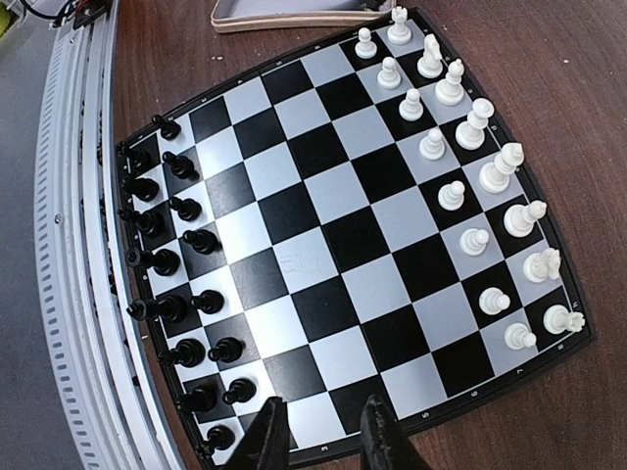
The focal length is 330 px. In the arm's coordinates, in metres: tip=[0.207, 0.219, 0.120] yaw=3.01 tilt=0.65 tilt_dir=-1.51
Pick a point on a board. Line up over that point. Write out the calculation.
Board: at (347, 281)
Going straight down, the gripper lands at: (347, 362)
Offset right in the picture ≈ 0.001 m
Offset up in the picture ≈ 0.048 m
Picture right, in the arm's axes = (cos(yaw), sin(yaw)) = (cos(3.01), sin(3.01)) = (-0.991, 0.131)
Picture up, in the arm's axes = (-sin(yaw), cos(yaw)) = (-0.131, -0.991)
Move = offset right × picture right + offset up × picture up = 0.001 × (-0.991, 0.131) + 0.048 × (-0.131, -0.991) = (-0.007, -0.047) m
Target = tip + move = (0.207, 0.219) + (-0.007, -0.047) = (0.200, 0.172) m
Length of the move = √((-0.007)² + (-0.047)²) = 0.048 m
Already lined up (within 0.02 m)? 0.048 ≥ 0.02, so no
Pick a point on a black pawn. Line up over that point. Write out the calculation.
Black pawn: at (170, 129)
Going straight down, the gripper lands at: (347, 362)
Offset right in the picture ≈ -0.128 m
Offset up in the picture ≈ 0.164 m
Picture right, in the arm's axes = (cos(yaw), sin(yaw)) = (cos(3.01), sin(3.01)) = (-0.991, 0.131)
Picture up, in the arm's axes = (-sin(yaw), cos(yaw)) = (-0.131, -0.991)
Move = offset right × picture right + offset up × picture up = -0.128 × (-0.991, 0.131) + 0.164 × (-0.131, -0.991) = (0.105, -0.179) m
Target = tip + move = (0.207, 0.219) + (0.105, -0.179) = (0.312, 0.040) m
Length of the move = √(0.105² + (-0.179)²) = 0.208 m
Already lined up (within 0.02 m)? 0.208 ≥ 0.02, so no
